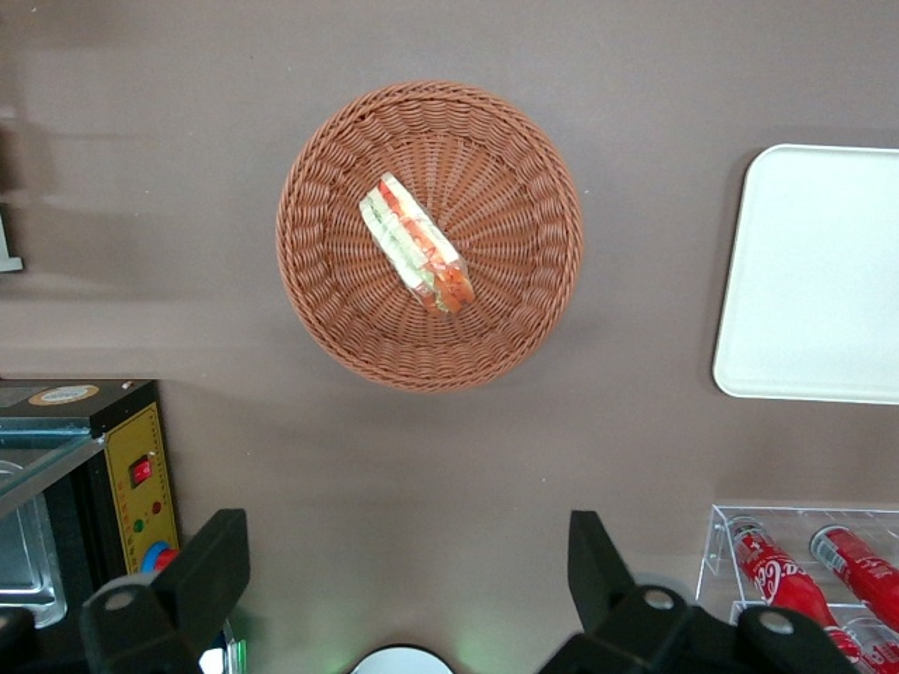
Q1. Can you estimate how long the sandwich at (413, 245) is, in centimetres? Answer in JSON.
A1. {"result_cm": 14.3}

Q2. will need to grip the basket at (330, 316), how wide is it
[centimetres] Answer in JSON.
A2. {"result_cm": 29.2}

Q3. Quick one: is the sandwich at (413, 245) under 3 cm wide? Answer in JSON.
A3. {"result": false}

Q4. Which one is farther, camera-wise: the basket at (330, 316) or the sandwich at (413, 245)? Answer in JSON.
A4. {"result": "basket"}

